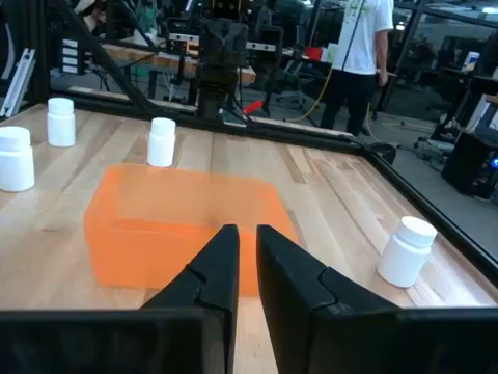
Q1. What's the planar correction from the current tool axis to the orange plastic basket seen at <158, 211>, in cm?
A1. left by 8.5 centimetres, down by 11.1 centimetres

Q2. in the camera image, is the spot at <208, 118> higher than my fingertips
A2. yes

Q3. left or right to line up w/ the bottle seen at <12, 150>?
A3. left

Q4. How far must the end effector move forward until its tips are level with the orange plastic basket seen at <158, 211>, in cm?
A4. approximately 26.6 centimetres

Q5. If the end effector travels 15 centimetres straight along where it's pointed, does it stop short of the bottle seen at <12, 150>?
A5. yes

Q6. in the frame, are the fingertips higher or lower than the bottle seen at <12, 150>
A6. lower

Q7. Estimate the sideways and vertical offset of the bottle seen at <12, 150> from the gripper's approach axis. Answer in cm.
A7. left by 24.8 centimetres, down by 4.0 centimetres

